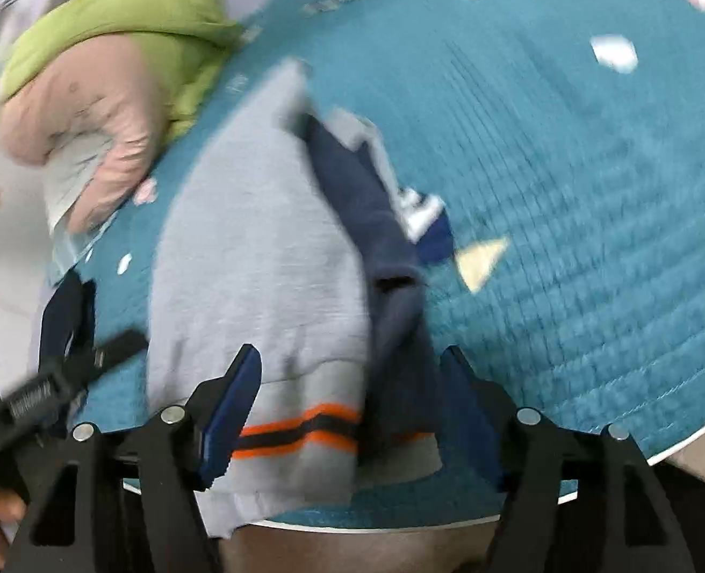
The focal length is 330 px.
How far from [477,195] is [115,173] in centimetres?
67.7

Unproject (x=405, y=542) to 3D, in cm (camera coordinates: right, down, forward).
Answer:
(2.8, 13.5, 13.5)

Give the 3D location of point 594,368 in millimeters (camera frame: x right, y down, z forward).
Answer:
(109, 39, 117)

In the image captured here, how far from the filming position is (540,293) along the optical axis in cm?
14.3

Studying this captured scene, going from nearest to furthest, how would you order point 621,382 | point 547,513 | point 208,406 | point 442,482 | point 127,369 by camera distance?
point 547,513, point 208,406, point 621,382, point 442,482, point 127,369

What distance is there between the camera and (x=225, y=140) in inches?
8.04

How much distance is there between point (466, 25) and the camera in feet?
0.778

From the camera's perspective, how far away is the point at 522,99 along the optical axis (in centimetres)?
18.0

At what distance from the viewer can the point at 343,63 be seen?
0.320 meters

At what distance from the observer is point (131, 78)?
42.4 centimetres

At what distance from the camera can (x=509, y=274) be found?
15.5 cm

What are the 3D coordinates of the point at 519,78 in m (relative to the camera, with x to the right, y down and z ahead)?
(0.125, -0.151, 0.186)

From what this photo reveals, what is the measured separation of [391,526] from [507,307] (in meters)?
0.130

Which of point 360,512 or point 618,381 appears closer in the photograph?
point 618,381

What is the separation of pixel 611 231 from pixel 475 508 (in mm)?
151

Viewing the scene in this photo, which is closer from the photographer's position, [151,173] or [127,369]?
[127,369]

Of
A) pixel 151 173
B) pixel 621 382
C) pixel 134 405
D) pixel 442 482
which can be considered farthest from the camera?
pixel 151 173

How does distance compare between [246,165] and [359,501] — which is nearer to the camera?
[359,501]

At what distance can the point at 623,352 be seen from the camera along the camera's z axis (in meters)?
0.111

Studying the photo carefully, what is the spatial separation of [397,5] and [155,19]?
493 millimetres

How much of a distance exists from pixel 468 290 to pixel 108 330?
519 mm

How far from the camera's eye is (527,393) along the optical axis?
13.1 cm
